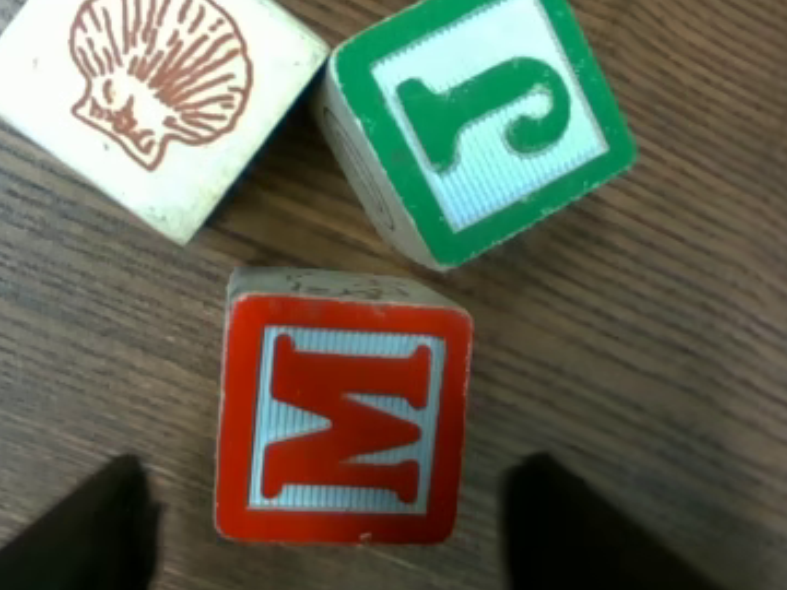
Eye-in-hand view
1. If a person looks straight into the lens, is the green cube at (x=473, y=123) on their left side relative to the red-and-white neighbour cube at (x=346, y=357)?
Yes.
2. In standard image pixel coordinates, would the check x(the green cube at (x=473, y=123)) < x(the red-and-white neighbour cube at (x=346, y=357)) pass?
No.
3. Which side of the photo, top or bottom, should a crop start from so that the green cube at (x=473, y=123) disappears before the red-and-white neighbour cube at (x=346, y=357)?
Top.
